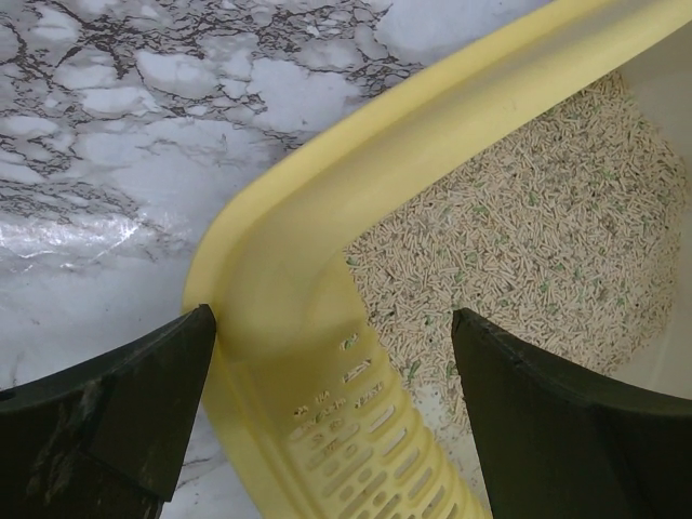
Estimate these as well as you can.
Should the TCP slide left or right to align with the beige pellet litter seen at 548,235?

right

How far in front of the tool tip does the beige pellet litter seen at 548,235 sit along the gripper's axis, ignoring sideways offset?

0.12 meters

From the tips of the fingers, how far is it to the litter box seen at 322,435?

0.05 meters

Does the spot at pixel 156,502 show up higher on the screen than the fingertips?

no

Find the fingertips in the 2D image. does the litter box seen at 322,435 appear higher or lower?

lower

